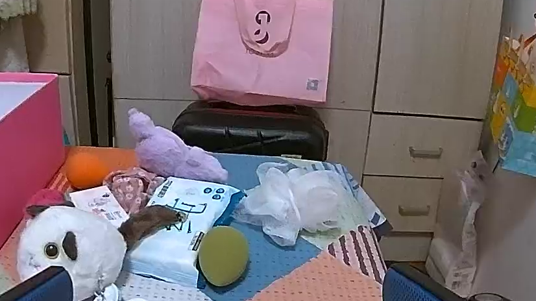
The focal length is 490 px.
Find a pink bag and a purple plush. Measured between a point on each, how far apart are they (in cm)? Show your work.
Pink bag: at (260, 45), depth ≈ 107.8 cm
Purple plush: at (163, 154), depth ≈ 47.6 cm
Difference across the image ≈ 29.3 cm
Depth difference = 107.8 - 47.6 = 60.2 cm
Total distance = √(difference across the image² + depth difference²) = √(29.3² + 60.2²) = 67.0 cm
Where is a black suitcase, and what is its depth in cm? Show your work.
Position in the image: (217, 128)
Opposite edges: (173, 122), (327, 135)
Size in pixels = √((327 - 173)² + (135 - 122)²) = 155 px
Actual size ≈ 35.0 cm
Distance from the camera = focal length × actual size / size in pixels = 490 × 35.0 / 155 = 110.6 cm
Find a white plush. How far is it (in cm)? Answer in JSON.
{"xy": [95, 268], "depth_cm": 32.9}
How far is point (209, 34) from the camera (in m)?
1.09
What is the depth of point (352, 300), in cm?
36.2
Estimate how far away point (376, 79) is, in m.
1.21
